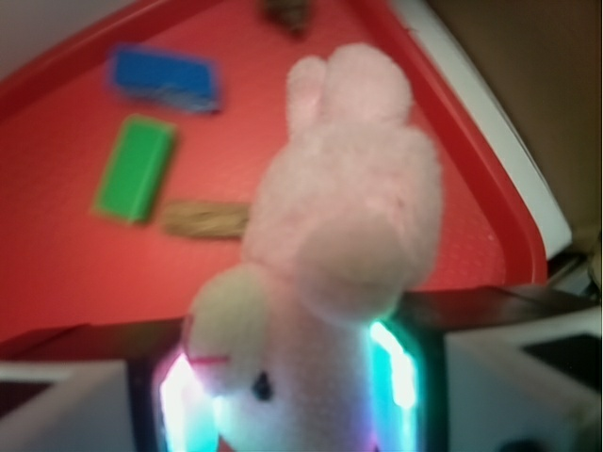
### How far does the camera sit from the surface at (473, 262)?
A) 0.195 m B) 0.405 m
A

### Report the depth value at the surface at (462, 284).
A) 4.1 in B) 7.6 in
B

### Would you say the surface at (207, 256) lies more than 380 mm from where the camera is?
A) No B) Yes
A

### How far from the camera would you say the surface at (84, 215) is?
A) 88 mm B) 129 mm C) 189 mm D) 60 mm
C

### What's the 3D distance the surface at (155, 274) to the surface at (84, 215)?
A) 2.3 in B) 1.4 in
A

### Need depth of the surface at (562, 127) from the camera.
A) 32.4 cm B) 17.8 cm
B

